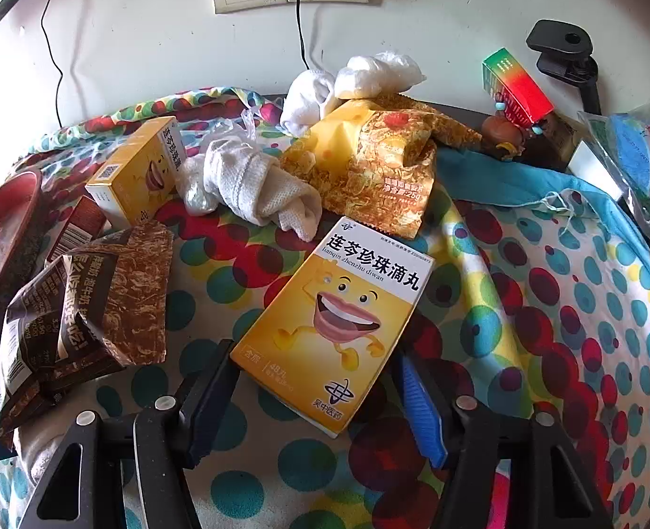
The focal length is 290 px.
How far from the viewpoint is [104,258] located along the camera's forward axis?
0.337 ft

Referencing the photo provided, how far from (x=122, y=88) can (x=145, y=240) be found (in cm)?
35.7

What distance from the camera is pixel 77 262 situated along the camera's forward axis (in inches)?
3.64

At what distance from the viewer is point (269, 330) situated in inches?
4.28

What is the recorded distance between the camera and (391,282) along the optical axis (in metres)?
0.121

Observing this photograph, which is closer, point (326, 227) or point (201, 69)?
point (326, 227)

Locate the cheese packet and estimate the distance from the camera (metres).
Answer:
(377,167), 0.165 metres

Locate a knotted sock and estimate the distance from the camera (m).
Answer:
(264, 190), 0.150 m

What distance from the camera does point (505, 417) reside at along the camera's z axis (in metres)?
0.069

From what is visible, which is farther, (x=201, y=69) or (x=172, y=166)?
(x=201, y=69)

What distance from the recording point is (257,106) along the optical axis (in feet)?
0.825

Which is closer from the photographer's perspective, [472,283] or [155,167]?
[472,283]

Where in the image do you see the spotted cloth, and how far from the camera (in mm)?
[552,308], 142 mm

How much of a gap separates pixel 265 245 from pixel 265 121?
0.166 meters

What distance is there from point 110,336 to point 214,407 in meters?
0.045

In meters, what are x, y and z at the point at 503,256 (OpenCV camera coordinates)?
(0.118, -0.006, 0.165)

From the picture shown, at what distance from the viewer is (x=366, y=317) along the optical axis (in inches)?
4.40

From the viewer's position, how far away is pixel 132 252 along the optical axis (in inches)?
4.56

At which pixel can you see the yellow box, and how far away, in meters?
(332, 322), 0.110 meters

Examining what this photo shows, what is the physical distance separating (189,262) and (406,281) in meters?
0.127

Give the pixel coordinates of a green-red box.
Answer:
(516, 86)

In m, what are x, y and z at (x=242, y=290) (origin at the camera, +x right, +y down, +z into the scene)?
(-0.045, 0.014, 0.154)
